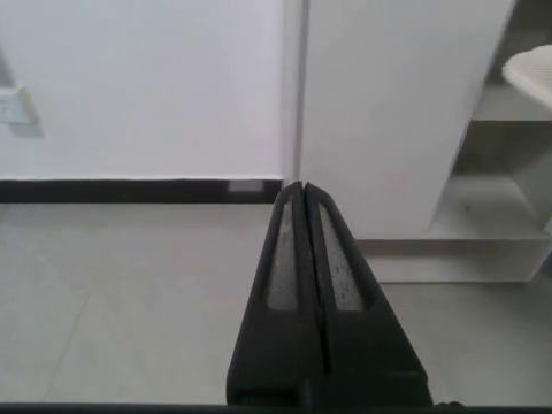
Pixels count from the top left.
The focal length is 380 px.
the surface at (491,388) depth (metres): 0.69
estimated 3D distance, the surface at (201,71) to the surface at (491,388) (metres): 0.84
the surface at (201,71) observed depth (metres): 0.79
nearest to cam (the surface at (538,186)|the surface at (342,67)): surface at (342,67)
the surface at (176,177) distance to camera (metres): 0.95
the surface at (129,136) range from camera (metres): 0.88
